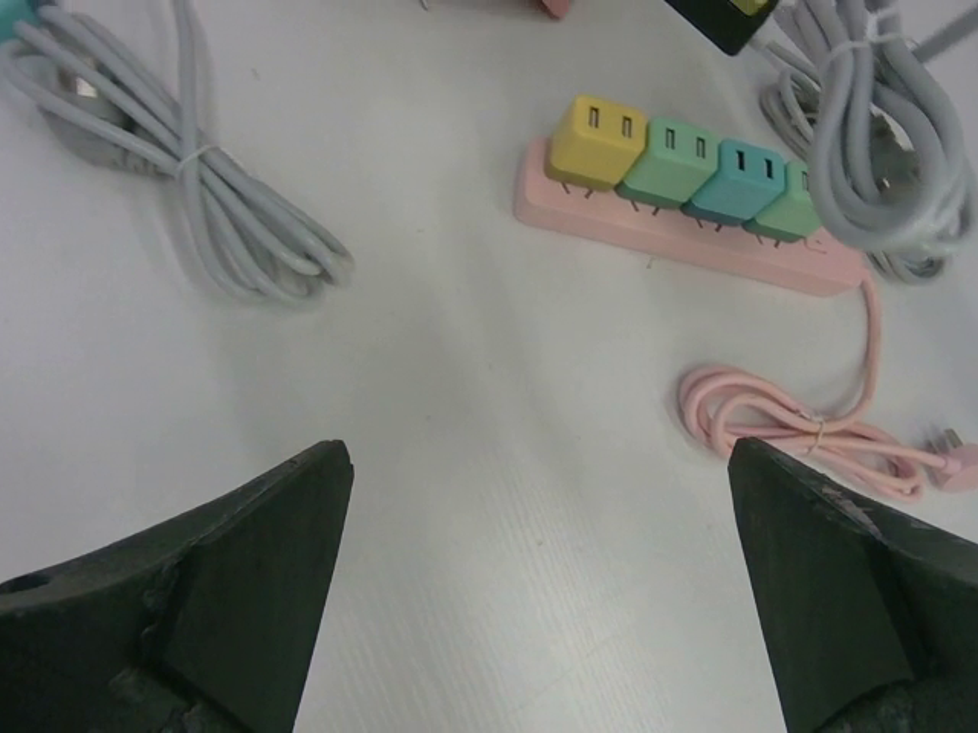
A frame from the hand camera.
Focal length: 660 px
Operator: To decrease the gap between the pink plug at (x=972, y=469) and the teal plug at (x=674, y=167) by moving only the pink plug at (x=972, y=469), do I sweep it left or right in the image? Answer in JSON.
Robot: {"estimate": "left"}
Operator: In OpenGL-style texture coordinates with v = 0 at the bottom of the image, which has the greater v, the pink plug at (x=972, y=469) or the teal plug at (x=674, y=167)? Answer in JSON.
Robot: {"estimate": "the teal plug"}
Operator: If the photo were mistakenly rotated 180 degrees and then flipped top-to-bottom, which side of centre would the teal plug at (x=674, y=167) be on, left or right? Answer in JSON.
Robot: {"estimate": "left"}
